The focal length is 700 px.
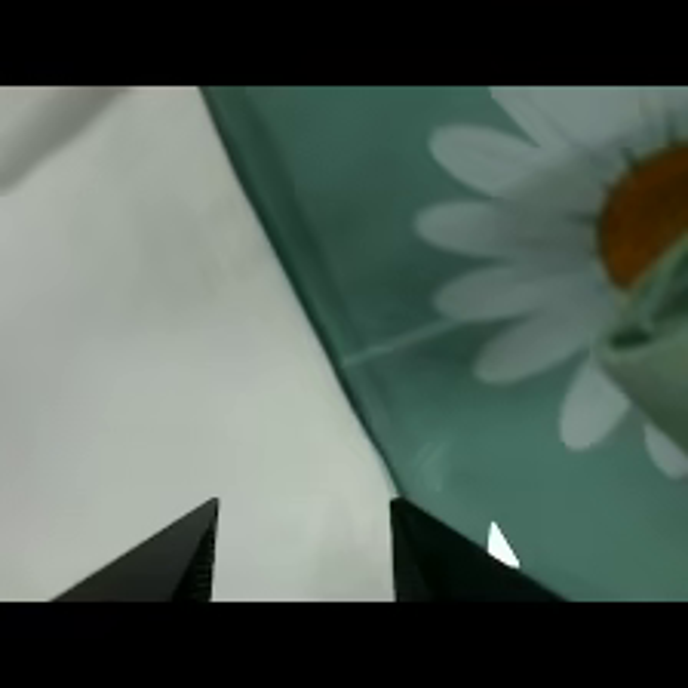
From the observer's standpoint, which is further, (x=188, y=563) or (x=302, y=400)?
(x=302, y=400)

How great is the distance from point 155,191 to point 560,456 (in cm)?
14.7

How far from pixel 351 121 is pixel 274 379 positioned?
0.289ft

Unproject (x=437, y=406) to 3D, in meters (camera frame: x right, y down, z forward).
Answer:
(0.040, 0.007, 0.204)

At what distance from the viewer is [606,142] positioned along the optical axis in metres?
0.150

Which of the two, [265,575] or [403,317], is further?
[265,575]

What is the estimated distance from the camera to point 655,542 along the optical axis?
7.38 inches

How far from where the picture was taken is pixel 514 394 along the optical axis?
18.9 centimetres

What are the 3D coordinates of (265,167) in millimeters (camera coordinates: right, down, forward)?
(-9, -60, 198)

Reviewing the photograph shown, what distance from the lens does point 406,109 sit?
16.9 centimetres

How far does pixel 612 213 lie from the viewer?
155 millimetres

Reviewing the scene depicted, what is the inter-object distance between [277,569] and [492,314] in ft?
0.479

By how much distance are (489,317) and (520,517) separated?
0.063 meters

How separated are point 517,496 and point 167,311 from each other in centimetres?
13.1

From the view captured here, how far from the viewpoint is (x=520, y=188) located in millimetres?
164

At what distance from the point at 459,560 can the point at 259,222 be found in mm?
112

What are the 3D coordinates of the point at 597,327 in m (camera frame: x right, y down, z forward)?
(0.071, -0.013, 0.168)

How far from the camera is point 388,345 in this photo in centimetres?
20.3

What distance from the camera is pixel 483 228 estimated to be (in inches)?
6.77

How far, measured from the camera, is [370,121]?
0.575ft
